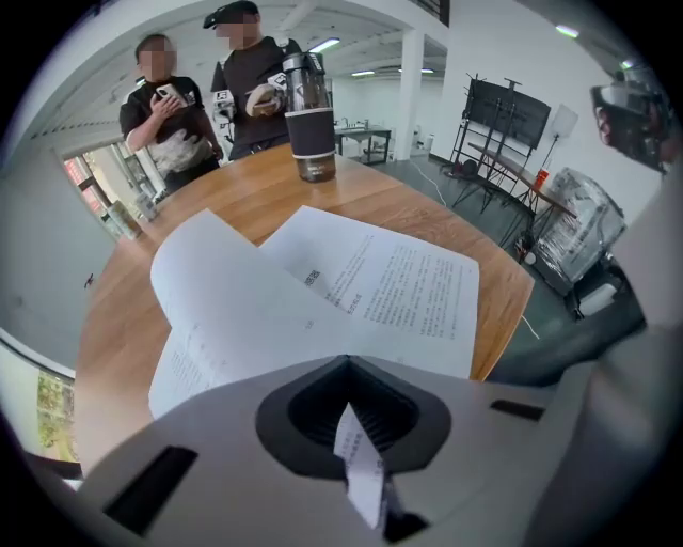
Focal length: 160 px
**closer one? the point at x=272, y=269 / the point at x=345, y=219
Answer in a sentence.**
Comparing how far the point at x=272, y=269 and the point at x=345, y=219 are from the camera, the nearer is the point at x=272, y=269.

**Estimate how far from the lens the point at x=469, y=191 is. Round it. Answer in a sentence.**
The point at x=469, y=191 has a depth from the camera of 187 cm.

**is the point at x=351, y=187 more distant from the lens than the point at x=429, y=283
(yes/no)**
Yes

